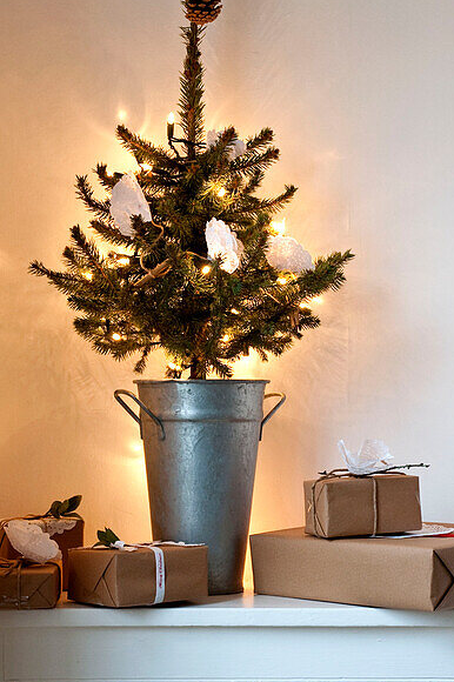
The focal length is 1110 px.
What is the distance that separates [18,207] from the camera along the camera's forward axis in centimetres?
213

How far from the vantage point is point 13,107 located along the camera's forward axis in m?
2.13

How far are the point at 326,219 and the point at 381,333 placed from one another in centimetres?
25

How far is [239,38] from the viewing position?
2165 millimetres

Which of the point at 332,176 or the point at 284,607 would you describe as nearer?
the point at 284,607

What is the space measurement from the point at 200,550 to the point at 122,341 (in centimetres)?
38

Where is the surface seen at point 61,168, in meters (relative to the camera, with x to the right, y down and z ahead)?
(-0.32, -0.33, 2.14)

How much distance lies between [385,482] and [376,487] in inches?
0.8

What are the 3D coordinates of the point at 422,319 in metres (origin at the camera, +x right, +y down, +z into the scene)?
(0.38, -0.04, 2.15)

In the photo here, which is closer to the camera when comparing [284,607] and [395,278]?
[284,607]

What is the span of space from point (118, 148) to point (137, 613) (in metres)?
0.89

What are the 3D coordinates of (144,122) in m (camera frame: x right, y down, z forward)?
(-0.16, -0.42, 2.15)

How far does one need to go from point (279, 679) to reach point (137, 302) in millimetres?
662

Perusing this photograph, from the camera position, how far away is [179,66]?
2151 millimetres

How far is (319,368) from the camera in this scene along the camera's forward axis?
7.05 feet

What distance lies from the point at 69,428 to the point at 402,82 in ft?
3.04

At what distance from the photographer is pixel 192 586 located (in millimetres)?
1796

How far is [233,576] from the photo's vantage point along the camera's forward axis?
1.91 meters

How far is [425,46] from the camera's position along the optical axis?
2155mm

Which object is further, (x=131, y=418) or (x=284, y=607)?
(x=131, y=418)

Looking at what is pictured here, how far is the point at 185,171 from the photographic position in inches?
77.9
